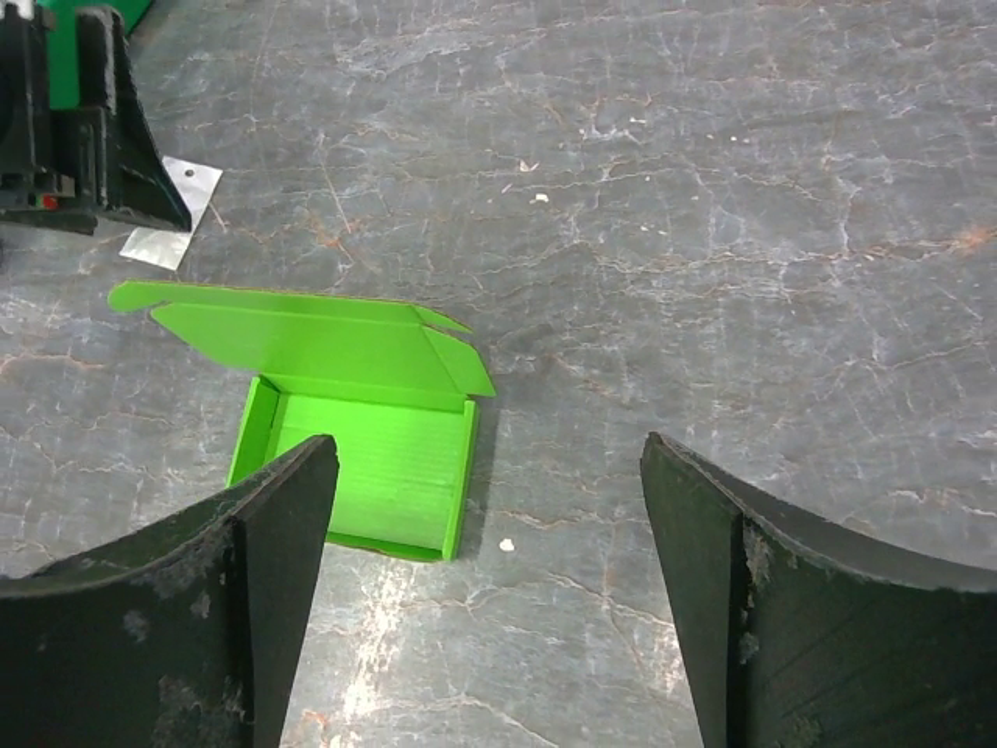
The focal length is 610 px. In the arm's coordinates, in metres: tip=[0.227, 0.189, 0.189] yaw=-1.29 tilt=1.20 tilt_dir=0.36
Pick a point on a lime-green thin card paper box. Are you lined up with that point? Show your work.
Lime-green thin card paper box: pixel (368, 373)
Where the gripper would land if it went straight down: (555, 513)
Gap right in the picture ≈ -0.087 m
Gap up in the picture ≈ 0.067 m
Picture right, in the arm's axes = (cos(yaw), sin(yaw)) = (cos(-1.29), sin(-1.29)) = (0.277, -0.961)
Picture up, in the arm's axes = (-sin(yaw), cos(yaw)) = (0.961, 0.277)
Move = gap right × picture right + gap up × picture up = -0.087 × (0.277, -0.961) + 0.067 × (0.961, 0.277) = (0.040, 0.102) m
Goal = tip + move = (0.227, 0.189) + (0.040, 0.102) = (0.267, 0.291) m
Length of the move = √(0.040² + 0.102²) = 0.110 m
Lined up (within 0.02 m)? 0.110 ≥ 0.02, so no
